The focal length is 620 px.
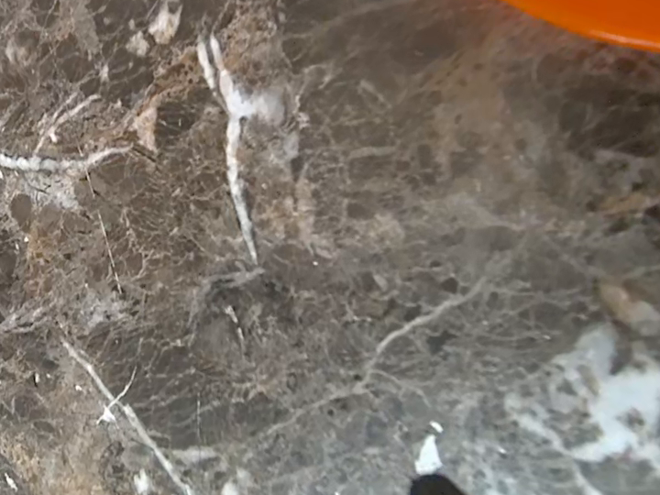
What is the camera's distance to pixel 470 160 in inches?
6.60

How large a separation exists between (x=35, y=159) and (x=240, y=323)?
11.9cm

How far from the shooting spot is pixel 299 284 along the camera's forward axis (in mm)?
194

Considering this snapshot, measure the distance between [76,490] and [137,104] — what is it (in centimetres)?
15.6

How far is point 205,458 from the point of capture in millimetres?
220

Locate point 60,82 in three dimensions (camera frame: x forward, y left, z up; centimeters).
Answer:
(23.0, 10.9, 6.3)

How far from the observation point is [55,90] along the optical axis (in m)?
0.232

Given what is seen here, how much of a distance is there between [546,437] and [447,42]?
0.298ft

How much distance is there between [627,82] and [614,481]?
8.2 cm

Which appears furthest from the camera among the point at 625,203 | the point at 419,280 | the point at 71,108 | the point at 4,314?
the point at 4,314

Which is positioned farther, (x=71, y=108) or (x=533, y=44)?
(x=71, y=108)

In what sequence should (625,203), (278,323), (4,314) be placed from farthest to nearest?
(4,314) > (278,323) > (625,203)

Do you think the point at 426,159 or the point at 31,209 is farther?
the point at 31,209

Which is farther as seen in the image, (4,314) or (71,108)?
(4,314)

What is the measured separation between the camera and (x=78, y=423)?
25.0cm

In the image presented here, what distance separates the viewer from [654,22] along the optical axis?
132 mm

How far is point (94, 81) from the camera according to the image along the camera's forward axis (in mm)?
221

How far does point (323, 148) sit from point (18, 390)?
0.186m

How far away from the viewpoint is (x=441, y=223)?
17.3 cm

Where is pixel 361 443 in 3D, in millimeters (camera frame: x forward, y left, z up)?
(192, -6, -50)

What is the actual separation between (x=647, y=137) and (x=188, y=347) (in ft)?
0.467

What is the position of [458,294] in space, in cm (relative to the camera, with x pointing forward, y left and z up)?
(17.4, -2.9, -1.0)

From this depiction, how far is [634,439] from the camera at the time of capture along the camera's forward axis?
0.163 m
